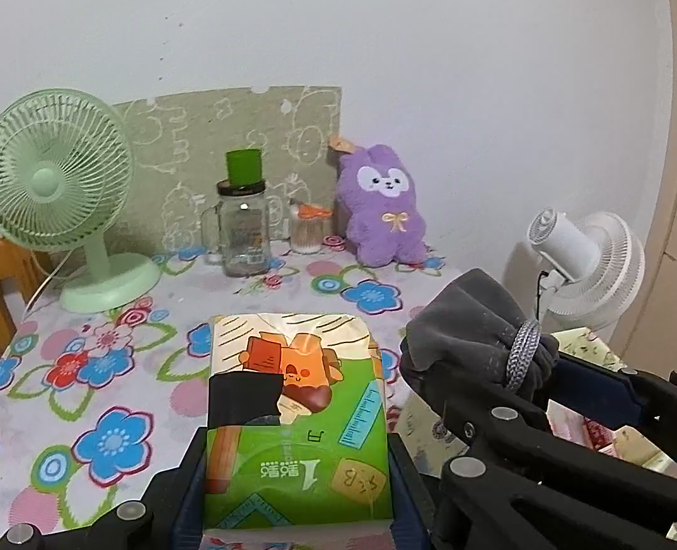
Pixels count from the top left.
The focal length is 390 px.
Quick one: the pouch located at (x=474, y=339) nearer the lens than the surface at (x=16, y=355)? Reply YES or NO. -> YES.
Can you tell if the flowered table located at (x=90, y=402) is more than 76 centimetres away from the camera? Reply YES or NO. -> NO.
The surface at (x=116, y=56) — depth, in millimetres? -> About 487 millimetres.
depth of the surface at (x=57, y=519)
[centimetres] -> Around 20.3 centimetres.
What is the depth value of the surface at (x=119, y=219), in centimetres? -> It's 60.9 centimetres away.
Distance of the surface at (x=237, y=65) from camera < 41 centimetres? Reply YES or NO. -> NO.
